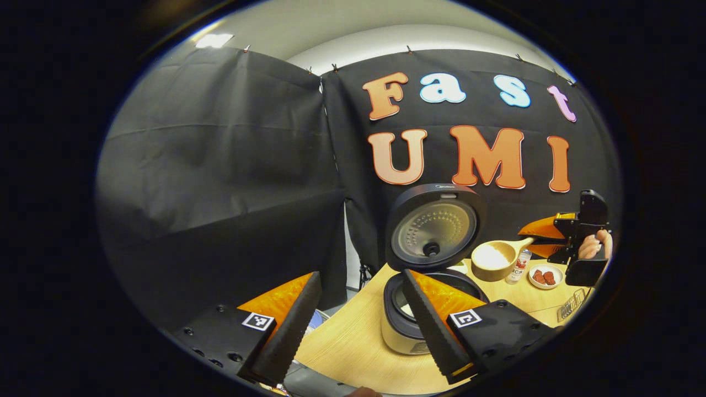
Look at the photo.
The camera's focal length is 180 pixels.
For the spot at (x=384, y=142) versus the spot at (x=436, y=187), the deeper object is the spot at (x=384, y=142).
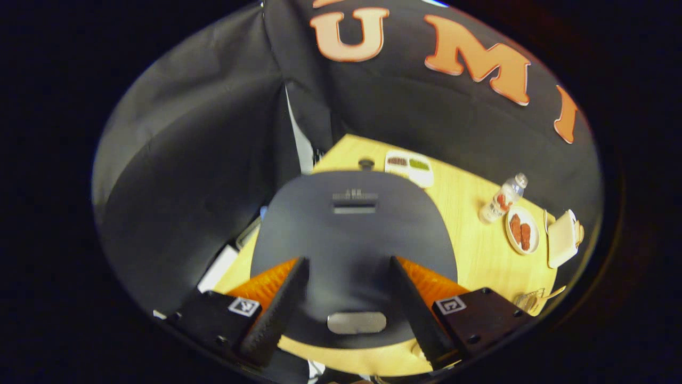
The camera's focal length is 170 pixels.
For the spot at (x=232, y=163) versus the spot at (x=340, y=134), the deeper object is the spot at (x=340, y=134).
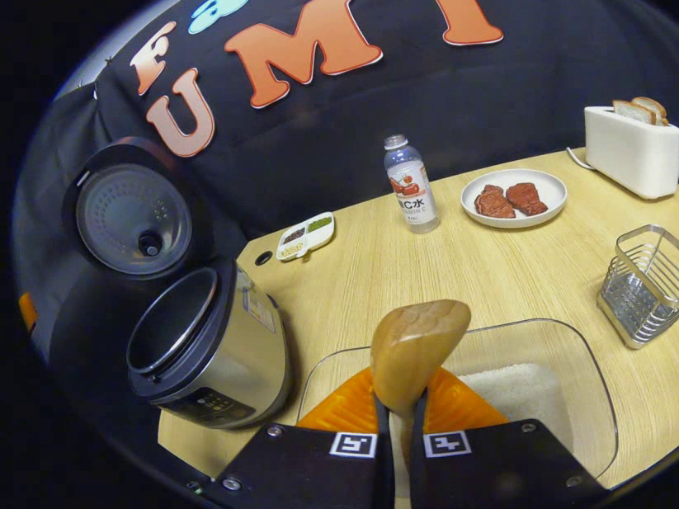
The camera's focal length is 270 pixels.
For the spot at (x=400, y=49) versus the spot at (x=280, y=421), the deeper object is the spot at (x=400, y=49).
